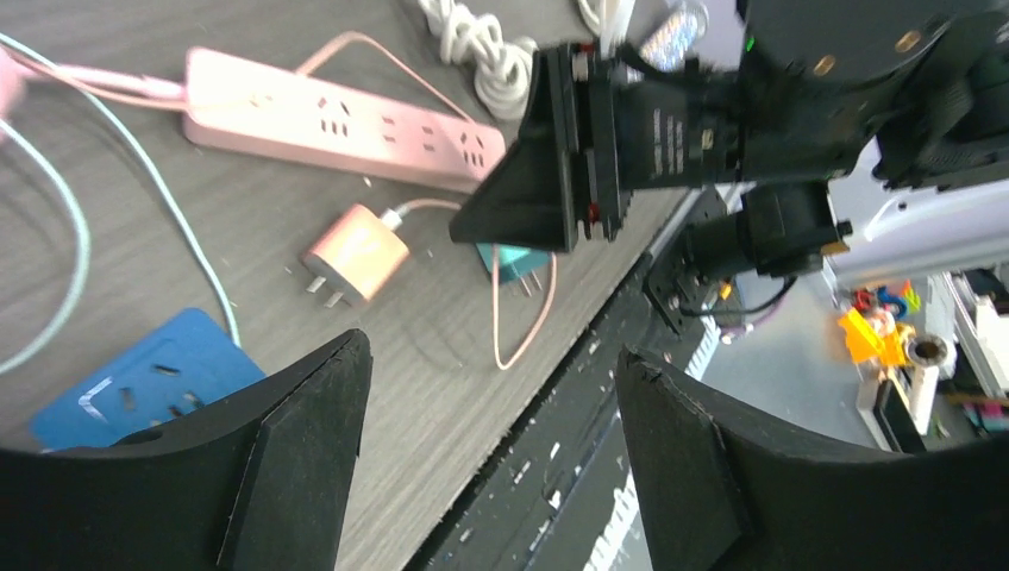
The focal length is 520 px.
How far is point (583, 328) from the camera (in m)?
0.428
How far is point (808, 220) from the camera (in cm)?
42.3
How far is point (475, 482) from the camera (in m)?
0.345
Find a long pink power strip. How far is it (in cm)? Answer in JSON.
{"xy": [275, 113], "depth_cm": 28.0}
